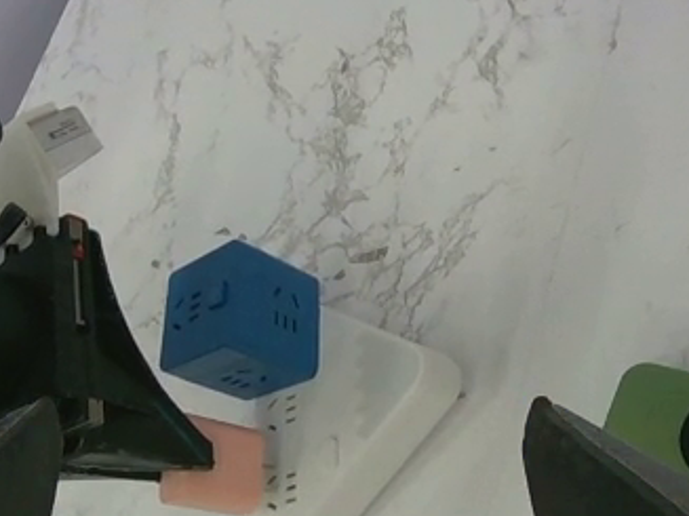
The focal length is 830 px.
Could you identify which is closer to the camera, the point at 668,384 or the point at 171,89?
the point at 668,384

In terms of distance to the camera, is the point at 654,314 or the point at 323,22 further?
the point at 323,22

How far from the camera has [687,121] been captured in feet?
1.377

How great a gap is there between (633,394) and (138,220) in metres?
0.405

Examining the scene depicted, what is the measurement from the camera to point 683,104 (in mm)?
425

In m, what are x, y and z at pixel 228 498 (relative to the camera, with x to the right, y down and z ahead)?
(-0.056, 0.115, 0.386)

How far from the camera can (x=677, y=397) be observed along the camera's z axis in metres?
0.334

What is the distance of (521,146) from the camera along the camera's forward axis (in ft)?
1.530

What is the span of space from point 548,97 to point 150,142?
32.9 cm

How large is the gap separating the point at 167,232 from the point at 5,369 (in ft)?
0.998

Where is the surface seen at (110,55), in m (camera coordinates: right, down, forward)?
(-0.214, -0.184, 0.753)

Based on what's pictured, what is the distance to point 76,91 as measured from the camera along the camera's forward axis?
2.497ft

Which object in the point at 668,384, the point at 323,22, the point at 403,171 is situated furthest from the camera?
the point at 323,22

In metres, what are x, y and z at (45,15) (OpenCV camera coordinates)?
(-0.324, -0.261, 0.888)

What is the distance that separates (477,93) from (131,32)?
38.4 cm

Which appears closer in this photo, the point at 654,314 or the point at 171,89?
the point at 654,314

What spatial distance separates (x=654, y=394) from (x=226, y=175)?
13.68 inches

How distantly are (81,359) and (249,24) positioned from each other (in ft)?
1.344

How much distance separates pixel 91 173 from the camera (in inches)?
27.11

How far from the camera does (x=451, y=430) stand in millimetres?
412

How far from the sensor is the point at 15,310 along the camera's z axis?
30.7 centimetres

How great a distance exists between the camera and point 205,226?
0.580 m

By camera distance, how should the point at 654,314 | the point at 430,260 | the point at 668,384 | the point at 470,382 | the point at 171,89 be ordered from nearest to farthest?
the point at 668,384
the point at 654,314
the point at 470,382
the point at 430,260
the point at 171,89
